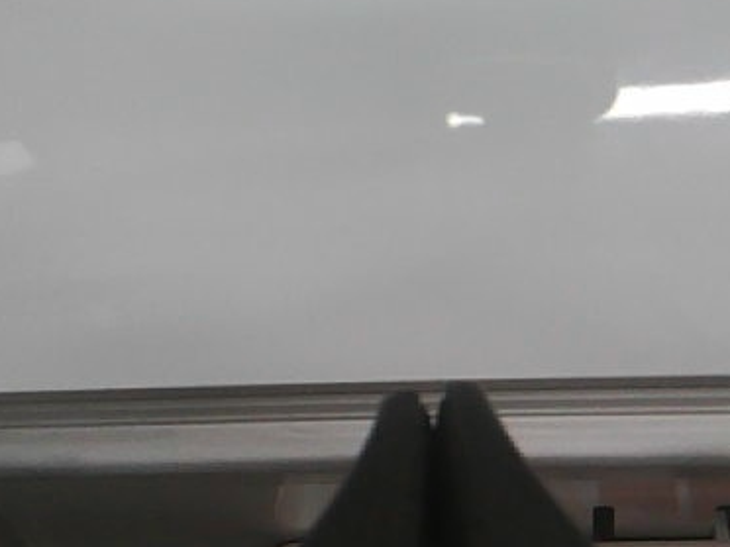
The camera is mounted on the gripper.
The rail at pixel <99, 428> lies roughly 5 in from the fingertips.
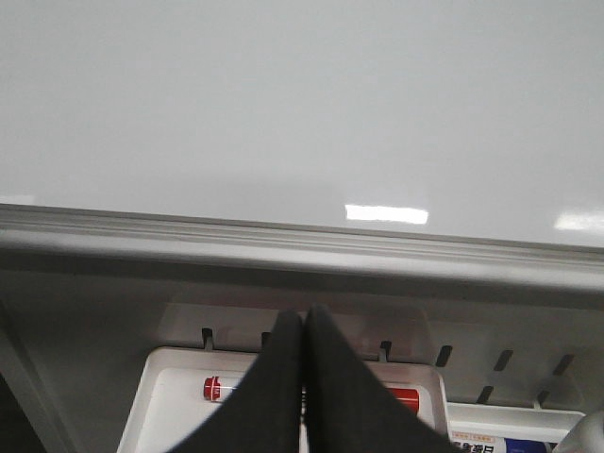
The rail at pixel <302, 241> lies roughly 4 in from the fingertips.
